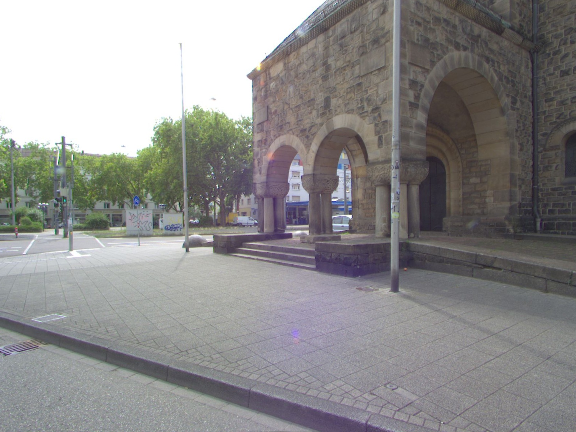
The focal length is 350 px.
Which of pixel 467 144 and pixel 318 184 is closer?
pixel 318 184

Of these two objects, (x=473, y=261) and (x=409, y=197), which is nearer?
(x=473, y=261)

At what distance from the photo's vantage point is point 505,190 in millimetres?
11575

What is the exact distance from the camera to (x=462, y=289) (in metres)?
6.17

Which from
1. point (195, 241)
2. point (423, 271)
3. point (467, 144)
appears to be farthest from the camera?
point (195, 241)

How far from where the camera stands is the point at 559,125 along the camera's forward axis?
38.8 feet

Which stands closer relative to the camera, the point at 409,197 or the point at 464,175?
the point at 409,197

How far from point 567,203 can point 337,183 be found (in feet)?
24.5

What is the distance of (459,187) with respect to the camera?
1288cm

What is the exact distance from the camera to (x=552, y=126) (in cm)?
1202

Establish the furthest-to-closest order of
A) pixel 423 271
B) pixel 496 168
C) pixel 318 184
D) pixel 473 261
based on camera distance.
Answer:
pixel 496 168
pixel 318 184
pixel 423 271
pixel 473 261

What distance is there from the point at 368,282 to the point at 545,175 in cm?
916

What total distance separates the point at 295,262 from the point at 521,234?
25.1 feet

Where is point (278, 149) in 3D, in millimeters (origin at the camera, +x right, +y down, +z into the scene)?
(-339, -2273, 12628)

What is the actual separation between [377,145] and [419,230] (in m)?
2.28

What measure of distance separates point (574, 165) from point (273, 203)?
33.2 feet

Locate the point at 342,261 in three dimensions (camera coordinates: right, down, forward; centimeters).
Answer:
(114, 91, 746)

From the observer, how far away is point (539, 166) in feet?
40.1

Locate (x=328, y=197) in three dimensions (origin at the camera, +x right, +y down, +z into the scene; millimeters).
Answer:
(1286, -563, 11436)

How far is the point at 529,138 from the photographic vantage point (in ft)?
39.7

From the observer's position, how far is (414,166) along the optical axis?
8.51 meters

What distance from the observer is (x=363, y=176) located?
54.2 feet

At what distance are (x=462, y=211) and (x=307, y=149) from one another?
6064mm
